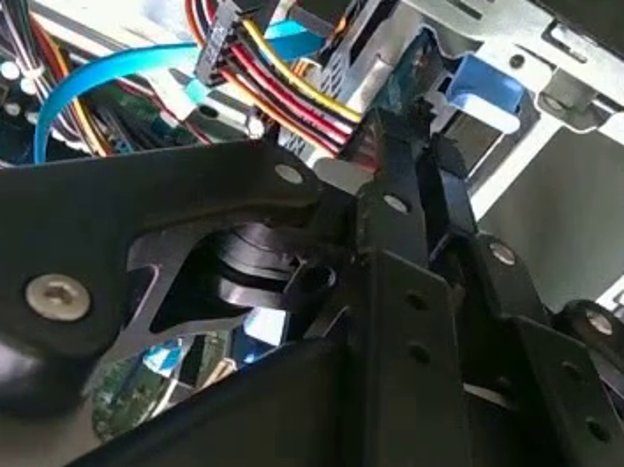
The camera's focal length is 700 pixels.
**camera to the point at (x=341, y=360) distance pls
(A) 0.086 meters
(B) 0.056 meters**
(A) 0.086 meters

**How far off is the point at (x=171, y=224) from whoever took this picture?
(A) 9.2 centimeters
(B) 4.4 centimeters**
(A) 9.2 centimeters

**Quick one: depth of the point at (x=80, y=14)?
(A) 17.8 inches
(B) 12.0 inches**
(B) 12.0 inches

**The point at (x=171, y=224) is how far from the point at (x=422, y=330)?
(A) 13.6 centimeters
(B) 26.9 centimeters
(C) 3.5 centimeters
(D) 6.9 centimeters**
(C) 3.5 centimeters

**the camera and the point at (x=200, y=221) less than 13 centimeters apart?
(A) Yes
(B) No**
(A) Yes

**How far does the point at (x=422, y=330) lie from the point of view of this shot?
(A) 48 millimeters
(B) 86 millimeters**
(B) 86 millimeters

